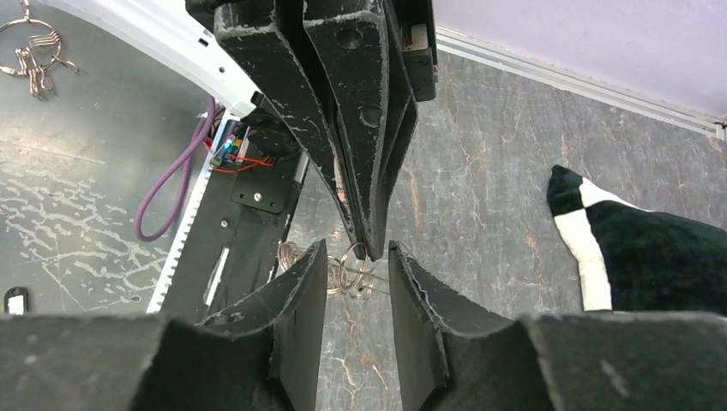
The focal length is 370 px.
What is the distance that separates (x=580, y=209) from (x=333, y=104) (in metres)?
0.49

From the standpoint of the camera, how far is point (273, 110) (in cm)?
35.6

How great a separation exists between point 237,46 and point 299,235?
1.266 feet

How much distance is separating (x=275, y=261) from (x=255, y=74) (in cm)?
37.7

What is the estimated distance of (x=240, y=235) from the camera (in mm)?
468

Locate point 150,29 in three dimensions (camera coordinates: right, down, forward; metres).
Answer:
(-0.175, -0.147, 0.305)

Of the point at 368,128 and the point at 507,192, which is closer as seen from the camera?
the point at 368,128

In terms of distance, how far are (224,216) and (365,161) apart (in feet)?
1.21

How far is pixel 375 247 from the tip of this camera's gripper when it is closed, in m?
0.03

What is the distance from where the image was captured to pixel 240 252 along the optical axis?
1.523 ft

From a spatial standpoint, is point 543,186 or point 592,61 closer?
point 543,186

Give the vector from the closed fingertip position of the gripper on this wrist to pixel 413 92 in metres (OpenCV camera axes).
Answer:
(0.026, -0.071, 0.027)

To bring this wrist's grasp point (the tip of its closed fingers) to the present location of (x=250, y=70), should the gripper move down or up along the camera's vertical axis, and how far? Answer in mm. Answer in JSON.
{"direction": "up", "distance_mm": 60}

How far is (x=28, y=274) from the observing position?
16.66 inches

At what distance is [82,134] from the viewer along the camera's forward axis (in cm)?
46.9

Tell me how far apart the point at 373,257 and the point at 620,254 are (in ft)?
1.40

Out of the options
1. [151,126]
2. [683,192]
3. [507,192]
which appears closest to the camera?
[151,126]

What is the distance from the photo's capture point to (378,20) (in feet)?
0.33

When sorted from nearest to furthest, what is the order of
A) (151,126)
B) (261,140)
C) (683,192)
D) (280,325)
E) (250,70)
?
(280,325), (250,70), (261,140), (151,126), (683,192)

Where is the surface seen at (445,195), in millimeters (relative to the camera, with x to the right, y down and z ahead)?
(119, -16, 527)

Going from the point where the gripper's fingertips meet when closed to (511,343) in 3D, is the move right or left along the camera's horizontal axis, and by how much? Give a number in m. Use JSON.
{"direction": "right", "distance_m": 0.017}

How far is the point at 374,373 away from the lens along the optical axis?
45.6 centimetres

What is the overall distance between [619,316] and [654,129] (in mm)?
752

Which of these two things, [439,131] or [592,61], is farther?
[592,61]

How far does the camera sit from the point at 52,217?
44.1 centimetres

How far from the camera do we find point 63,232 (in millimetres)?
439

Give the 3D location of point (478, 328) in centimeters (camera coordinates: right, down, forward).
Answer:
(2.2, 2.2, 6.8)
